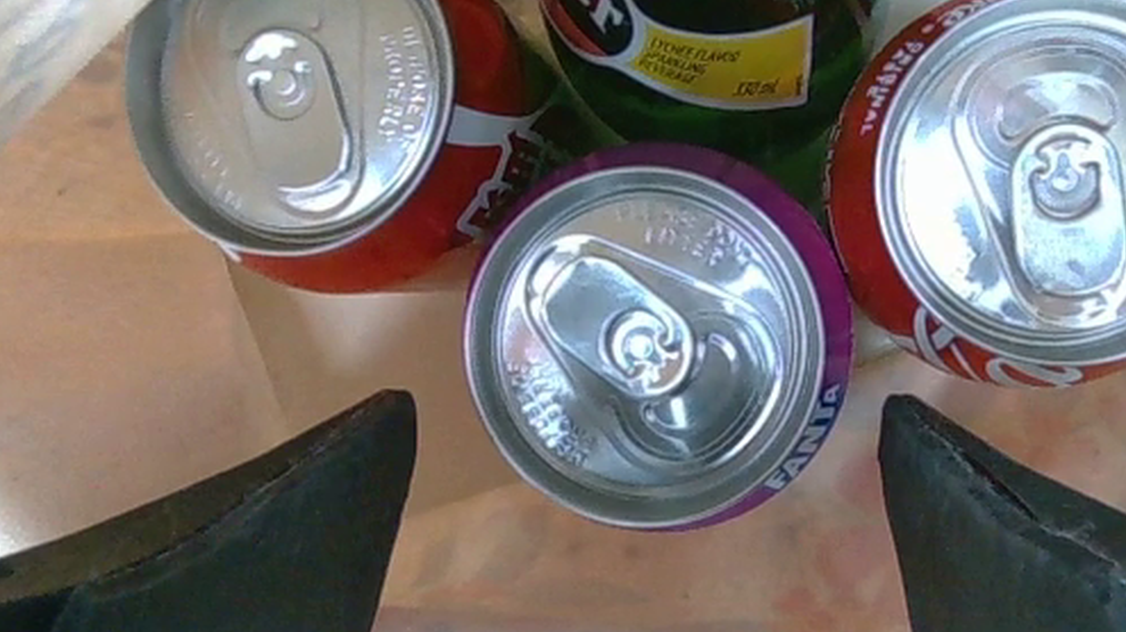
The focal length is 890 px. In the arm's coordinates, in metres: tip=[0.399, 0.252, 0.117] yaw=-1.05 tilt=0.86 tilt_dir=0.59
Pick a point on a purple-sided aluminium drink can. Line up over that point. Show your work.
Purple-sided aluminium drink can: pixel (656, 335)
Spot straight below the gripper: (644, 417)
Error right in the picture ≈ 0.003 m
Error up in the picture ≈ 0.014 m
Picture right, in the arm's axes = (cos(yaw), sin(yaw)) = (cos(-1.05), sin(-1.05)) = (0.498, -0.867)
Picture up, in the arm's axes = (-sin(yaw), cos(yaw)) = (0.867, 0.498)
Move = error right × picture right + error up × picture up = 0.003 × (0.498, -0.867) + 0.014 × (0.867, 0.498) = (0.014, 0.004) m
Target = tip + move = (0.399, 0.252) + (0.014, 0.004) = (0.413, 0.256) m
Length of the move = √(0.014² + 0.004²) = 0.015 m
Lined up already (within 0.02 m)? 0.015 < 0.02, so yes
